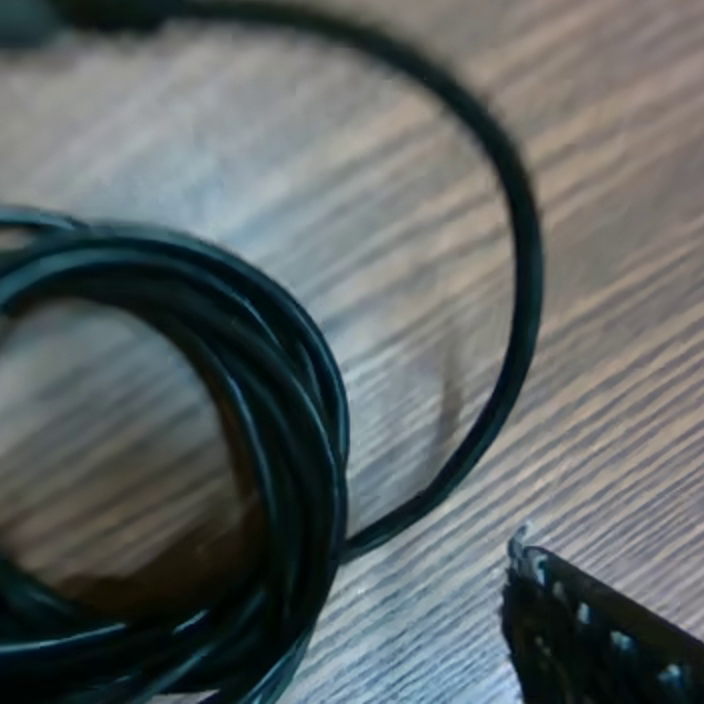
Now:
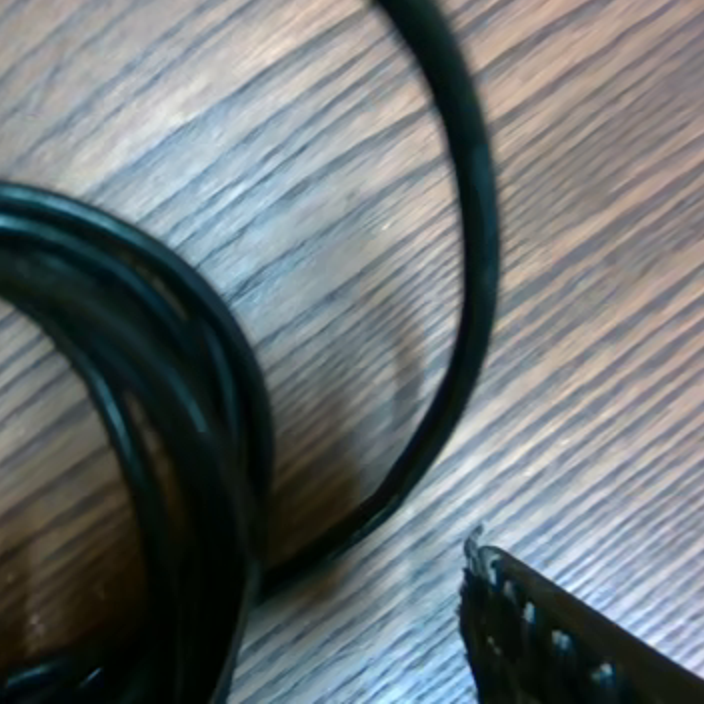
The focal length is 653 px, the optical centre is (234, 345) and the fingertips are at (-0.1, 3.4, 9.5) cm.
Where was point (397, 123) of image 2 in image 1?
[455, 209]
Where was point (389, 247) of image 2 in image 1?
[439, 304]
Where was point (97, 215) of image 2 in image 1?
[234, 261]
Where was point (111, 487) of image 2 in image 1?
[218, 471]
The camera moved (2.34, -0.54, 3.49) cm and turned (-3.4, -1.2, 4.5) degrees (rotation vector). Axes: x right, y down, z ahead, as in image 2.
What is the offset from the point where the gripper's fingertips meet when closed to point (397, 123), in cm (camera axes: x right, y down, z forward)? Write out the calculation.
Same point in image 1: (455, 209)
Lens distortion: small
Corrected for the turn = (455, 209) rotated by (3.4, 1.2, -4.5) degrees = (461, 149)
Shift in x = 461 - 397 = 64 px
Pixels from centre = 461 - 234 = 227 px
Depth = (focal length * move right - pixels from centre * move ahead) / shift = (653 * 2.34 - 227 * 3.49) / 64 = (1528.02 - 792.23) / 64 = 735.79 / 64 = 11.5 cm
Right of the camera = (x - centre x) * depth / focal length = (397 - 234) * 11.5 / 653 = 2.9 cm
Down from the camera = (y - centre y) * depth / focal length = (123 - 345) * 11.5 / 653 = -3.9 cm
From the fingertips = (right, down, depth) - fingertips = (2.9, -3.9, 11.5) - (-0.1, 3.4, 9.5) = (3.0, -7.3, 2.0) cm
Would the fingertips close on that exact spot? no
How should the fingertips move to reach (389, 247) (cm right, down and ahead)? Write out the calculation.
Same point in image 1: (439, 304)
Lens distortion: small
Corrected for the turn = (439, 304) rotated by (3.4, 1.2, -4.5) degrees = (450, 248)
Shift in x = 450 - 389 = 61 px
Pixels from centre = 450 - 234 = 216 px
Depth = (focal length * move right - pixels from centre * move ahead) / shift = (653 * 2.34 - 216 * 3.49) / 61 = (1528.02 - 753.84) / 61 = 774.18 / 61 = 12.7 cm
Right of the camera = (x - centre x) * depth / focal length = (389 - 234) * 12.7 / 653 = 3.0 cm
Down from the camera = (y - centre y) * depth / focal length = (247 - 345) * 12.7 / 653 = -1.9 cm
From the fingertips = (right, down, depth) - fingertips = (3.0, -1.9, 12.7) - (-0.1, 3.4, 9.5) = (3.1, -5.3, 3.2) cm
Would the fingertips close on that exact spot? no
